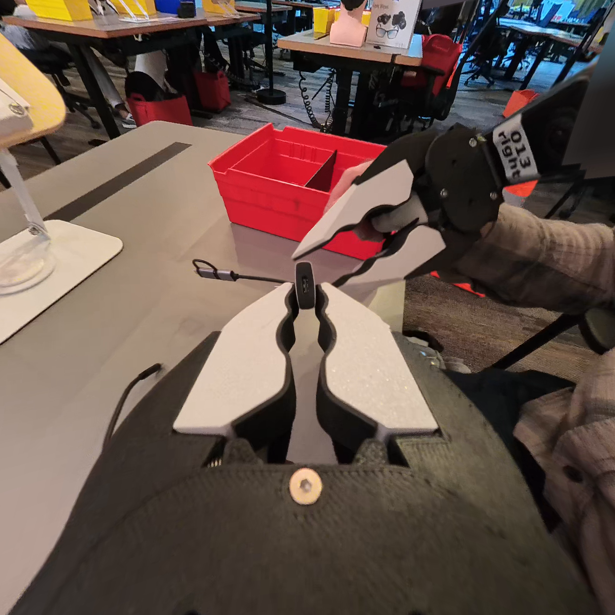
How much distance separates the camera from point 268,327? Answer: Maybe 9.5 cm.
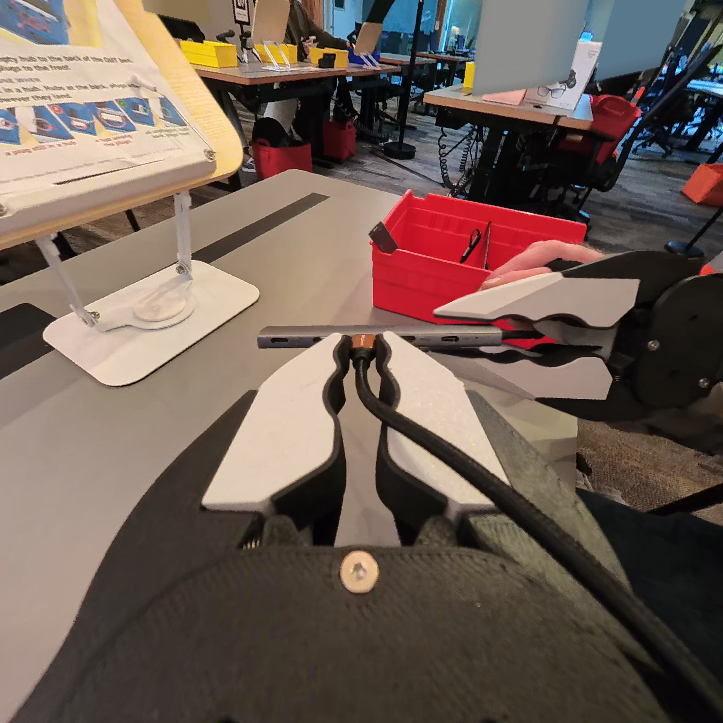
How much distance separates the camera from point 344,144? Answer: Maybe 308.4 cm.
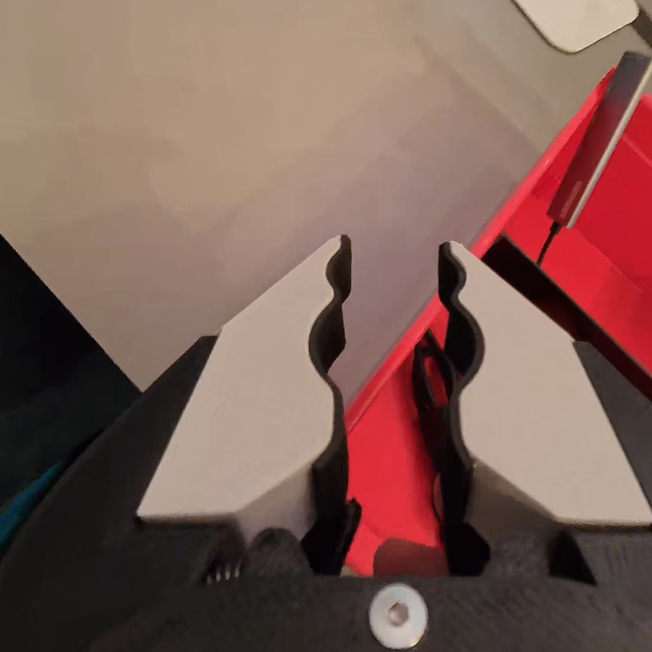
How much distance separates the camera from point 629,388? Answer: Maybe 7.7 cm.
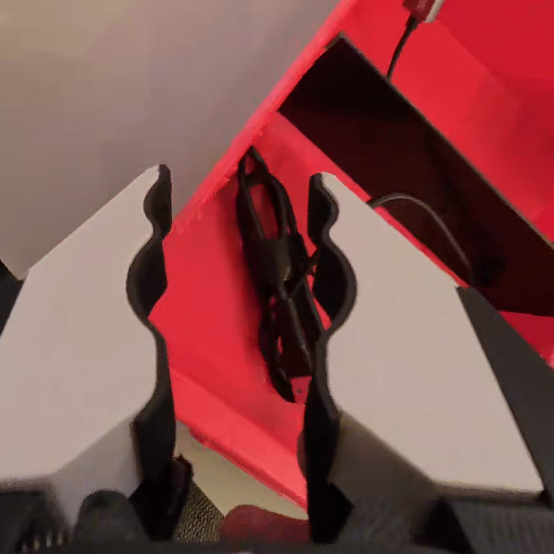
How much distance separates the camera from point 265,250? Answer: Maybe 24.9 cm.
